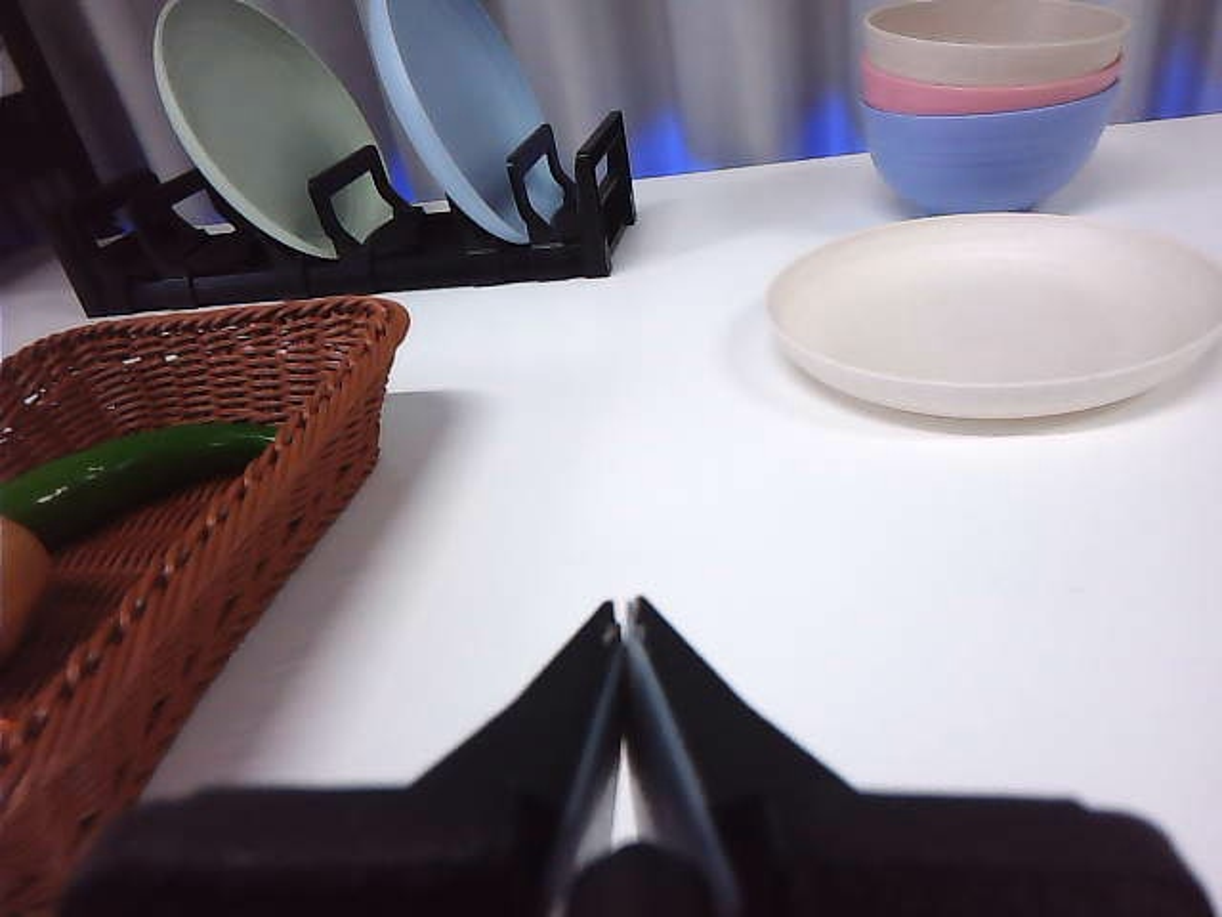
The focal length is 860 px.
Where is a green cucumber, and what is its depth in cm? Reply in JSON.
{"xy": [125, 476], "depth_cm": 35.2}
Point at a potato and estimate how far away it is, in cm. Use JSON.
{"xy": [14, 583], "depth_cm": 27.4}
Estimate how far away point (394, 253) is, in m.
0.617
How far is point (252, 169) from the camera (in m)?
0.584
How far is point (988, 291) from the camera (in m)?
0.448
